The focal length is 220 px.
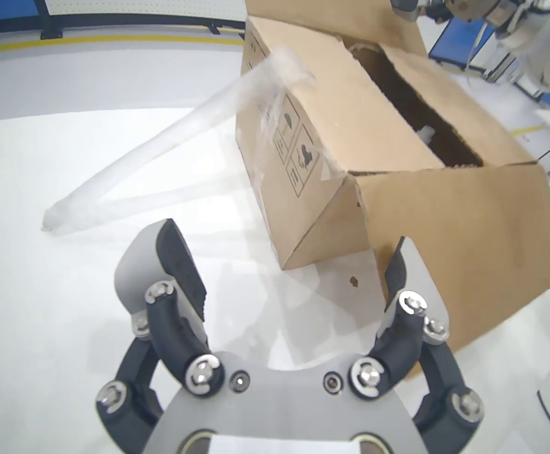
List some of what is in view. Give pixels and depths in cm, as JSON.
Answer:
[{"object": "brown cardboard box", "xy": [401, 133], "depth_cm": 18.6}]

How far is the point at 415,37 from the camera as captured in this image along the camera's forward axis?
1.053 ft

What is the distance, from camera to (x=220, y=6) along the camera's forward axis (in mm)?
1720

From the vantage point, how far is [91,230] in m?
0.24

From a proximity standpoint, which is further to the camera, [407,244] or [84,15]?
[84,15]

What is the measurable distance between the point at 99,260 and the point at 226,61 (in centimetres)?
194.8

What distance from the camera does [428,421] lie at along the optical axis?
0.06 meters

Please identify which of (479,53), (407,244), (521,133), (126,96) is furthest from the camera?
(479,53)

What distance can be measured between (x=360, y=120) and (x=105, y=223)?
0.912 ft

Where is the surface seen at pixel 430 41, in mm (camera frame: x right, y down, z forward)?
(2054, -2481, 2678)

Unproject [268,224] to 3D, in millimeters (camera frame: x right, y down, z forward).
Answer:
(-7, -3, 274)

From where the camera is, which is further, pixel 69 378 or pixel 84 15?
pixel 84 15

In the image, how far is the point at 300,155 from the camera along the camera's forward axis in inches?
6.89

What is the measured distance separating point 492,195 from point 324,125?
0.15 meters

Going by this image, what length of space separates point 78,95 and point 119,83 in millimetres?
228

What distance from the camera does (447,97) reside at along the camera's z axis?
10.53 inches

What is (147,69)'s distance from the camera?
4.654 ft

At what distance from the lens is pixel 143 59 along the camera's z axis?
4.801 ft
